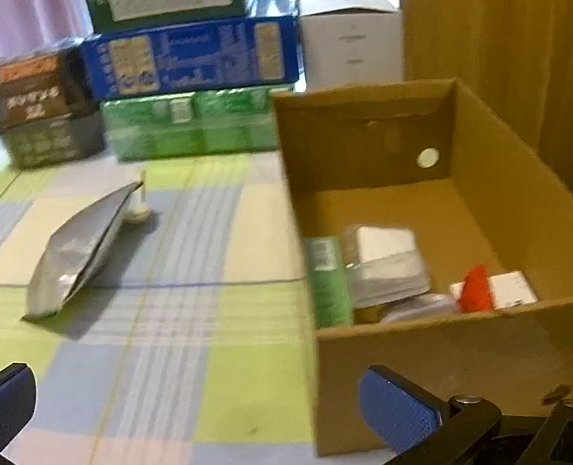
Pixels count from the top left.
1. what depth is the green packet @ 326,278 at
15.1 inches
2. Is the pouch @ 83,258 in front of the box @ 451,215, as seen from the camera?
Yes
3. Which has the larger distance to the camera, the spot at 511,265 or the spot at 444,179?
The spot at 444,179
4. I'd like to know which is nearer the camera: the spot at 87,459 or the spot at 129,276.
The spot at 87,459
